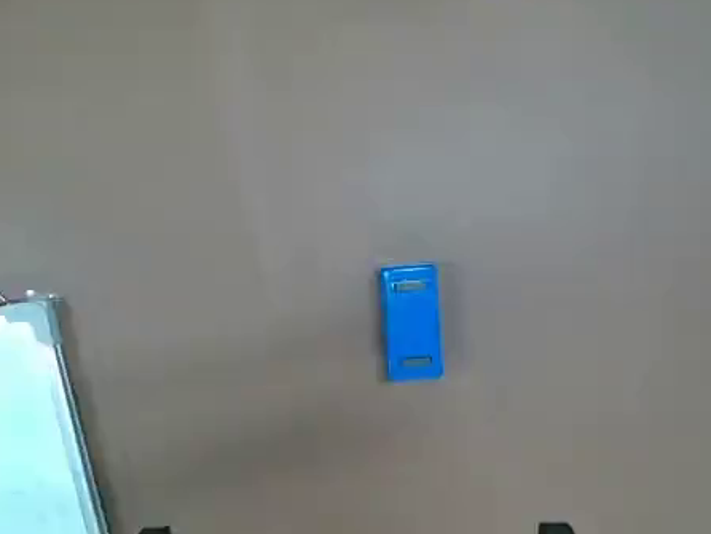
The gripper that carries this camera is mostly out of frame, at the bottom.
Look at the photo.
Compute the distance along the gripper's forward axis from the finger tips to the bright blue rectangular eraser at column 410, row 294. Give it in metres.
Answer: 0.417 m
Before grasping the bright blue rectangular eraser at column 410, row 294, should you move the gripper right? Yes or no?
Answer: Yes
